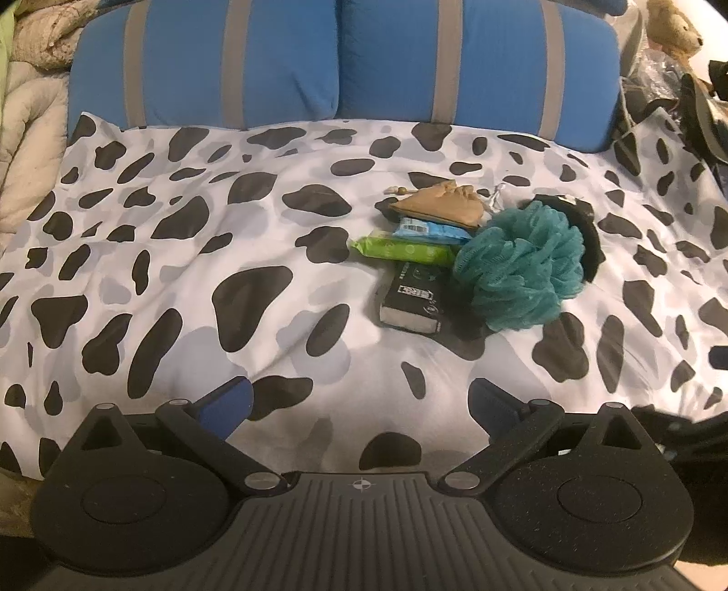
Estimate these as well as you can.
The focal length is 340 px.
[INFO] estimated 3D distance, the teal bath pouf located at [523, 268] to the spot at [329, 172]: 0.302 meters
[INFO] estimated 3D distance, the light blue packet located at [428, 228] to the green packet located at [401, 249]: 0.035 meters
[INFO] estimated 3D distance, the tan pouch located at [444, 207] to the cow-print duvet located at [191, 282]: 0.275 meters
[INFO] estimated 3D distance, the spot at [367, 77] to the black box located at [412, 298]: 0.463 meters
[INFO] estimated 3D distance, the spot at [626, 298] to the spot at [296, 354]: 0.368 meters
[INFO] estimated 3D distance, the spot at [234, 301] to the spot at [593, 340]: 0.353 meters
